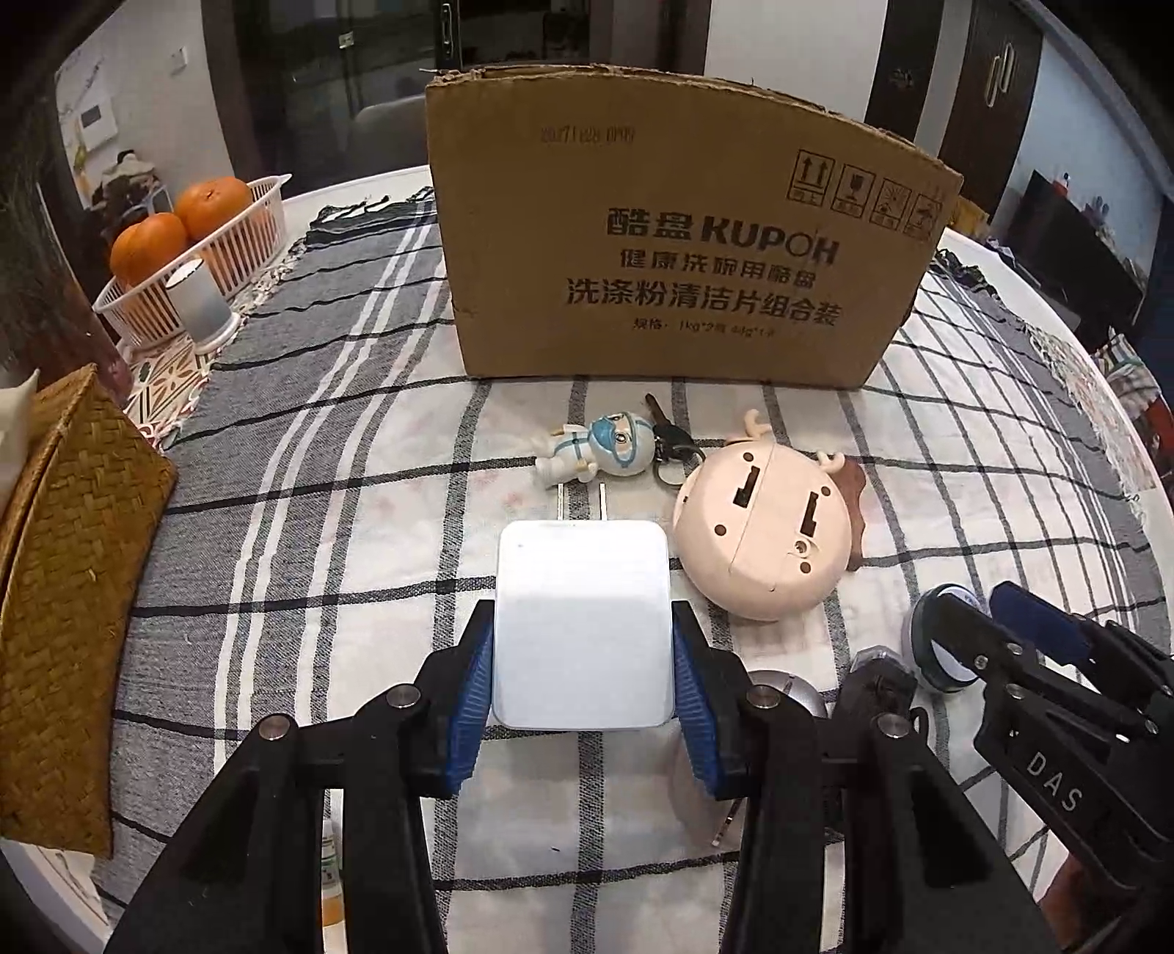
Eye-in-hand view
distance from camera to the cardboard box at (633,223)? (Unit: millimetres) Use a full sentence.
The distance between the lens and the cardboard box at (633,223) is 147 mm.
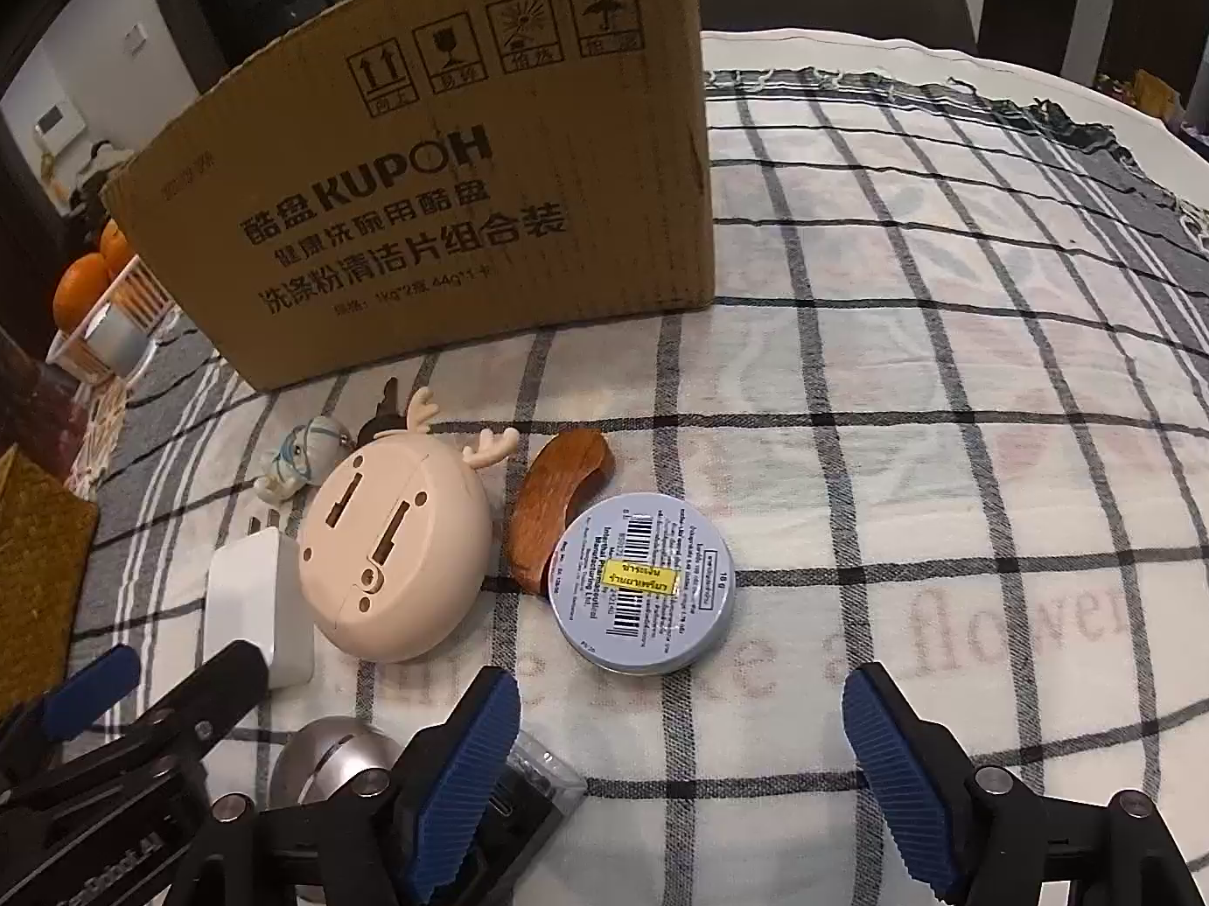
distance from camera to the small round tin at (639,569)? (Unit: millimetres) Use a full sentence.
The distance between the lens and the small round tin at (639,569) is 138 mm.
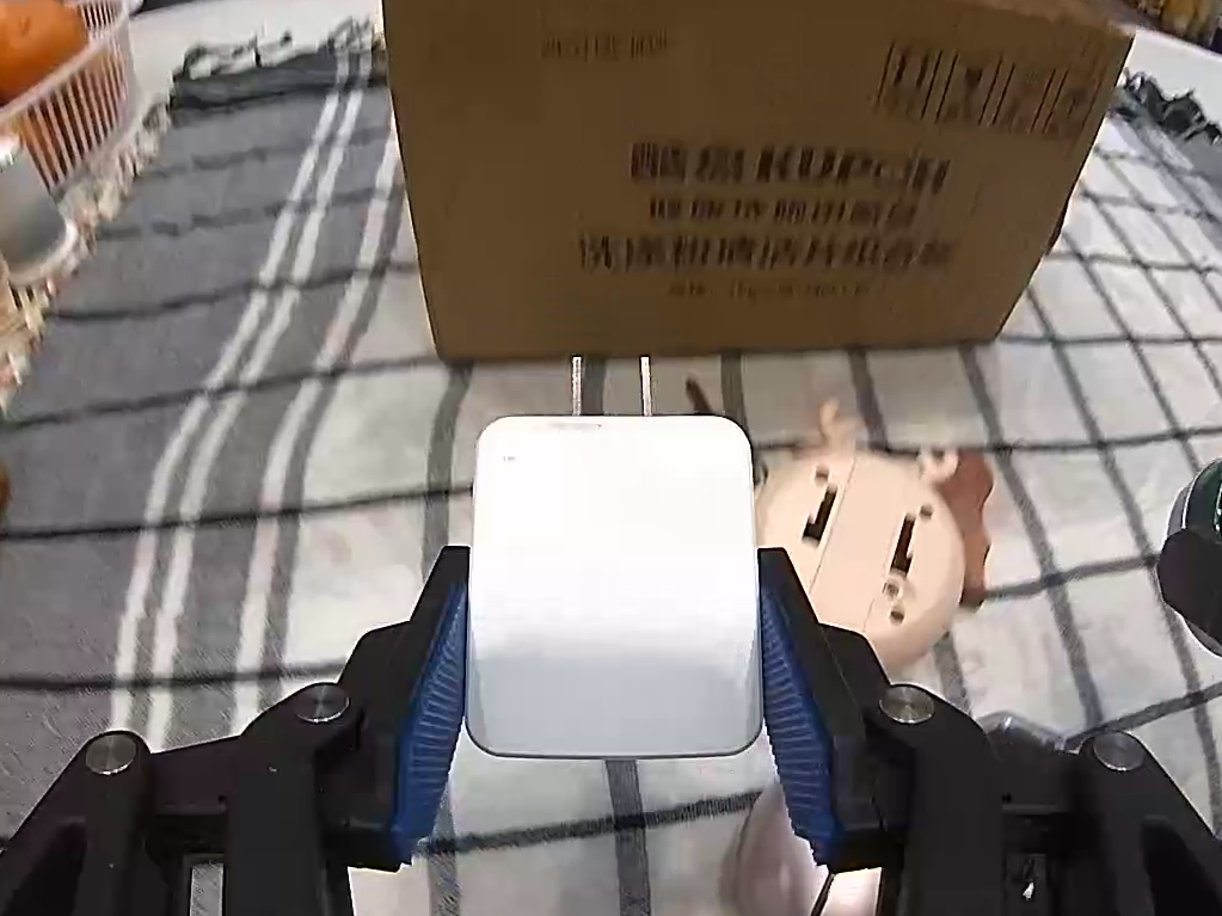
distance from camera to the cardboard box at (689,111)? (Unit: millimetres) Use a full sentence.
The distance between the lens and the cardboard box at (689,111) is 187 mm.
